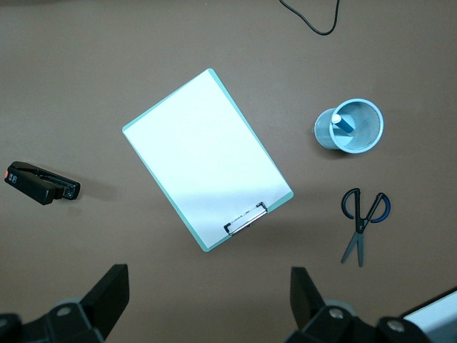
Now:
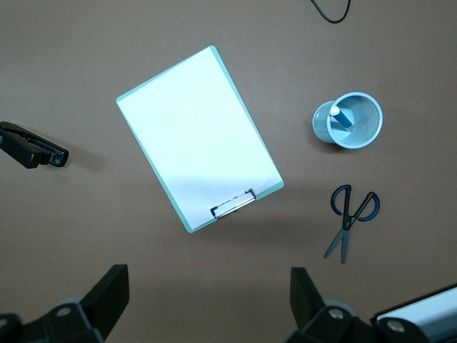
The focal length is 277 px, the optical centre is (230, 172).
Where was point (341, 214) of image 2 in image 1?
[353, 217]
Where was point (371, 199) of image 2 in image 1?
[381, 200]
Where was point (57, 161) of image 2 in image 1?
[70, 195]
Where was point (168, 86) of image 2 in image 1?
[171, 111]
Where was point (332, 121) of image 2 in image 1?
[334, 128]
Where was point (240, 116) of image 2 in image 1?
[244, 133]
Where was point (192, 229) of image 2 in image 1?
[208, 247]
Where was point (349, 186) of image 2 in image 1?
[358, 189]
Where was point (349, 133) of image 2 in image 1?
[352, 138]
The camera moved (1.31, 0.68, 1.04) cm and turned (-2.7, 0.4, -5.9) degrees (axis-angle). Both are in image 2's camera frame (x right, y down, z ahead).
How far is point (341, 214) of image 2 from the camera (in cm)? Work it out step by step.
In image 1: (353, 217)
Lens distortion: small
Corrected for the turn = (353, 217) rotated by (2.7, -0.4, 5.9) degrees = (345, 216)
Disparity in x = 345 - 341 = 4 px, too small to triangulate
Estimated depth ≈ 55.5 cm
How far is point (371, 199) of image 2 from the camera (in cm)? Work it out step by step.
In image 1: (381, 200)
Lens distortion: small
Corrected for the turn = (381, 200) rotated by (2.7, -0.4, 5.9) degrees = (375, 202)
Disparity in x = 375 - 371 = 4 px, too small to triangulate
Estimated depth ≈ 54.9 cm
